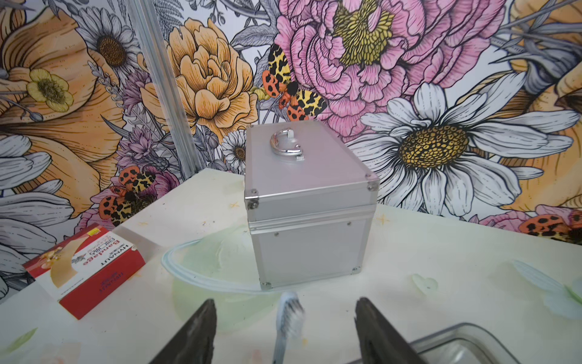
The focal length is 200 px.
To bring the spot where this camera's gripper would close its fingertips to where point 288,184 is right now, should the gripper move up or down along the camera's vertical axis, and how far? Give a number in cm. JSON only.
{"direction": "up", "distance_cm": 5.6}

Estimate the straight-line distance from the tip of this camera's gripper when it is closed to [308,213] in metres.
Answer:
0.15

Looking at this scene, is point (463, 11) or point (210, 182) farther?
point (210, 182)

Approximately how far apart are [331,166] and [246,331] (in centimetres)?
22.4

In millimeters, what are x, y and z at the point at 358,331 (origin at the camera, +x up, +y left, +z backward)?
(-59, -33, -91)

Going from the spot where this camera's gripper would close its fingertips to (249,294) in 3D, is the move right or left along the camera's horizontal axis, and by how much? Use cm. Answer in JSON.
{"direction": "left", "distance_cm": 5.4}

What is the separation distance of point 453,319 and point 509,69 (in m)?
0.33

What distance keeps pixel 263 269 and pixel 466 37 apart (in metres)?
0.42

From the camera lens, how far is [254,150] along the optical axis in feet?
1.00

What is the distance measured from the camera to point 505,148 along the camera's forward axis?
33.5 cm

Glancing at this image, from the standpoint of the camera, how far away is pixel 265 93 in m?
0.46

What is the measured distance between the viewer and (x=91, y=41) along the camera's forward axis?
40.6cm

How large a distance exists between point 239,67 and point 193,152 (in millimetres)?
304

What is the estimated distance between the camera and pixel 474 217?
1.346 feet

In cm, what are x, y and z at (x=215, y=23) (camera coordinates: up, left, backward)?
(32.7, 14.8, -42.9)

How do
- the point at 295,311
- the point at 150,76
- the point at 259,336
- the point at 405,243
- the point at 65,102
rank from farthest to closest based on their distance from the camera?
the point at 150,76
the point at 65,102
the point at 405,243
the point at 295,311
the point at 259,336

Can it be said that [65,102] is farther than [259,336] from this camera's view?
Yes

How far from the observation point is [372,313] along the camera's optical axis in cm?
8.1

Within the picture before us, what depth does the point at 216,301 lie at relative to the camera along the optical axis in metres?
0.29

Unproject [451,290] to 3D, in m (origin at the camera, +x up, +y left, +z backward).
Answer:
(-0.133, -0.237, -0.291)

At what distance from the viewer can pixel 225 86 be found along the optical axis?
1.615 feet

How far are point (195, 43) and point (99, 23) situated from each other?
177 mm

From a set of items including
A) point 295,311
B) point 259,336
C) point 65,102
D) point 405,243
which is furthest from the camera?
point 65,102

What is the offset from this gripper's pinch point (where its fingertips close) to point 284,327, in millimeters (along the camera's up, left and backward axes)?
(-114, 3, -167)

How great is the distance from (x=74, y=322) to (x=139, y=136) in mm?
392

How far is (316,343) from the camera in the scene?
9.71 inches
